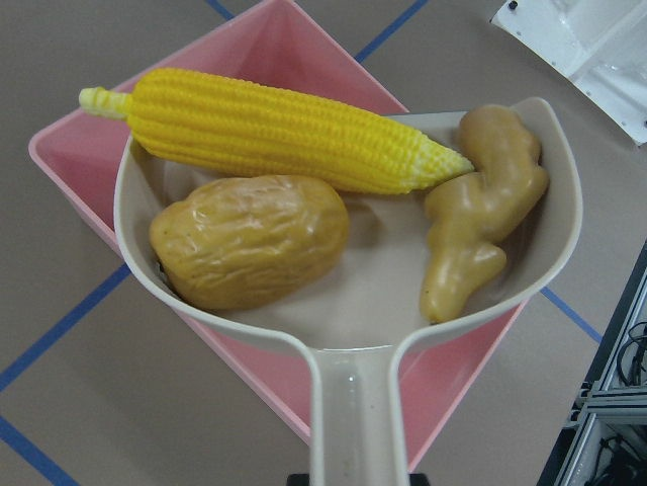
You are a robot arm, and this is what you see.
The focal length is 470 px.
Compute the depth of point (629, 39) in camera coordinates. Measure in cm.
61.1 cm.

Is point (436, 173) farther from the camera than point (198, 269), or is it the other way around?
Point (436, 173).

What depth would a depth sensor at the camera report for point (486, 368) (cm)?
44.9 cm.

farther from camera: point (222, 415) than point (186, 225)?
Yes.

